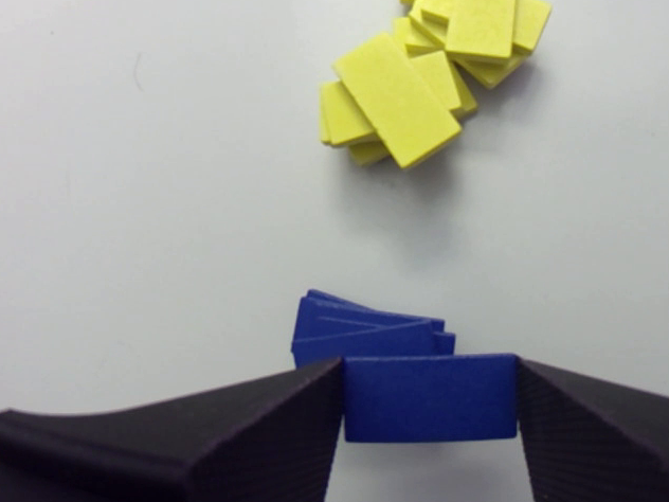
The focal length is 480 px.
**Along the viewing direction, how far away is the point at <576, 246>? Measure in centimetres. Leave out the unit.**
15.1

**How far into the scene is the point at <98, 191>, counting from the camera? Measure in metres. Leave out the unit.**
0.209

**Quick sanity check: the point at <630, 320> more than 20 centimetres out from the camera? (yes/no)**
No.

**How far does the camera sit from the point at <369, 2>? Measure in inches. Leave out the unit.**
7.0

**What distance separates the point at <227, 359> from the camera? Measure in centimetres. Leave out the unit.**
18.4

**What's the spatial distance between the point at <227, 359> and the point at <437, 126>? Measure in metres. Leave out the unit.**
0.118

